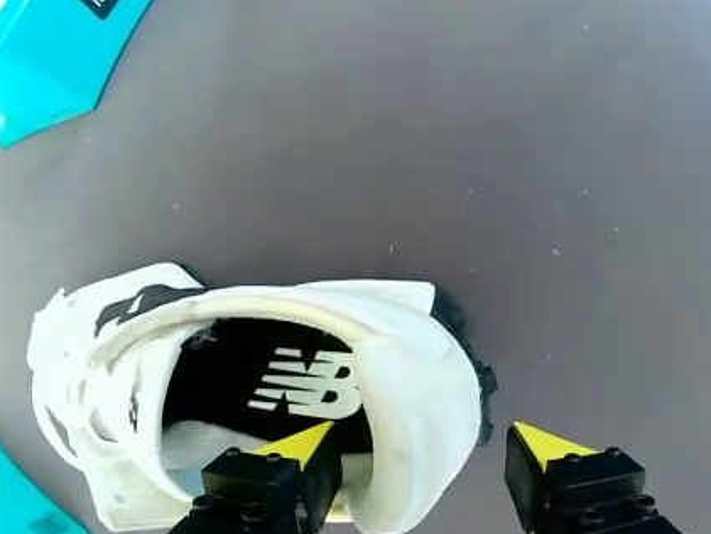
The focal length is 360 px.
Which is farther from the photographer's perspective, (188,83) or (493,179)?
(188,83)

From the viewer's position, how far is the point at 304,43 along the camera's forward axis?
0.689 ft

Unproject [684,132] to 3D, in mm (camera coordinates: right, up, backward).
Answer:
(225, 105, -159)

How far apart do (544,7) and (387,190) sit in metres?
0.191

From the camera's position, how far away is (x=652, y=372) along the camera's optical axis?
153 millimetres

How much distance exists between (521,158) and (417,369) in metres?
0.148

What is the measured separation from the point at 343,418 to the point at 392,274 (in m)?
0.079

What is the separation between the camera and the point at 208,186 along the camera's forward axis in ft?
0.687

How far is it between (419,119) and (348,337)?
0.145 m

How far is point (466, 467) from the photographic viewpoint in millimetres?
168

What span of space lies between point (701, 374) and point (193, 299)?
0.939 ft

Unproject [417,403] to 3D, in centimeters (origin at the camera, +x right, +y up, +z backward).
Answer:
(1.4, -3.2, -8.0)

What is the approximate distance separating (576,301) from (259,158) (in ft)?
0.660

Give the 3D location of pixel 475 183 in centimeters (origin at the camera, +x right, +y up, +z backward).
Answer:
(6.3, 4.6, -18.2)

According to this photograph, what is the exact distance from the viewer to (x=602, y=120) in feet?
0.564

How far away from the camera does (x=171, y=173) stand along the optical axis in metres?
0.217

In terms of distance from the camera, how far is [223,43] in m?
0.224

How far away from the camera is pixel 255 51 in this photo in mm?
216

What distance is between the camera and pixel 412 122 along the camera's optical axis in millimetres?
191

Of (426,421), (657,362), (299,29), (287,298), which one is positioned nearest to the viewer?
(426,421)

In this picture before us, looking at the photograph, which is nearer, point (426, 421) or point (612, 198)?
point (426, 421)

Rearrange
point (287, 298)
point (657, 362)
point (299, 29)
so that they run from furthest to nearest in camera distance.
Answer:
point (299, 29), point (657, 362), point (287, 298)
